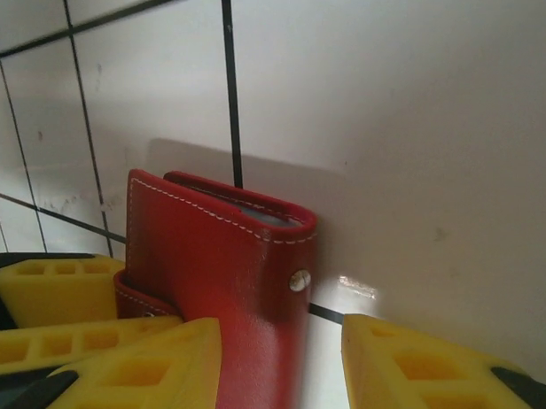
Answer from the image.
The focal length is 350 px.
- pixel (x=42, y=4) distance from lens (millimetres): 170
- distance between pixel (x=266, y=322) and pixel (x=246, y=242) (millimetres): 24
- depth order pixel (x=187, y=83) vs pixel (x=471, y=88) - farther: pixel (x=187, y=83)
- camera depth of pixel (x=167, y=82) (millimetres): 128
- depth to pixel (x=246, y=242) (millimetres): 96
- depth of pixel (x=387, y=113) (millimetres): 83
